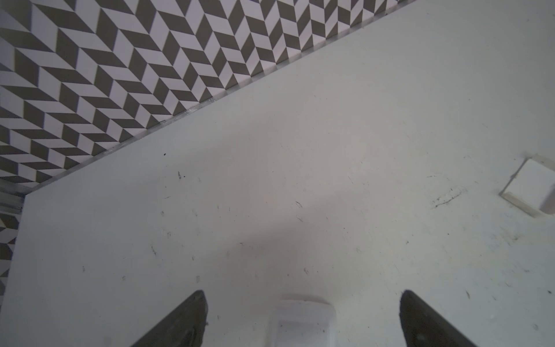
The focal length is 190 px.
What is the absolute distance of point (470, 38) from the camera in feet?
0.931

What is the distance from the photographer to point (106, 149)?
1.091 ft

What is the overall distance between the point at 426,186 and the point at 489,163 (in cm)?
7.0

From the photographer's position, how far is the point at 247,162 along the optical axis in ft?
0.849

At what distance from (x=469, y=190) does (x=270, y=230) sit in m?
0.209

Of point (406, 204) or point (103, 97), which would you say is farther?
point (103, 97)

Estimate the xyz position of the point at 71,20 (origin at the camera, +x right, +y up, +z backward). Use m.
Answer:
(-0.256, 0.178, -0.224)

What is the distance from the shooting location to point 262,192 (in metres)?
0.236

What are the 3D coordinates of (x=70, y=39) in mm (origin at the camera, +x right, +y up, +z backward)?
(-269, 165, -234)

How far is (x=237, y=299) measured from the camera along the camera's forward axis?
0.193m

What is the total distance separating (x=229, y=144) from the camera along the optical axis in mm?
279

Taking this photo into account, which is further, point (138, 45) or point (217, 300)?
point (138, 45)

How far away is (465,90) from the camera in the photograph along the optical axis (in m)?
0.249

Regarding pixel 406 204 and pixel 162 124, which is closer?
pixel 406 204

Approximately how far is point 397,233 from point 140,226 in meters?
0.304

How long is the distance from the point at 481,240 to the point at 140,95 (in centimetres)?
46.8

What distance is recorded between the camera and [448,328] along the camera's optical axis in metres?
0.068

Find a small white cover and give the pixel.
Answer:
(531,186)
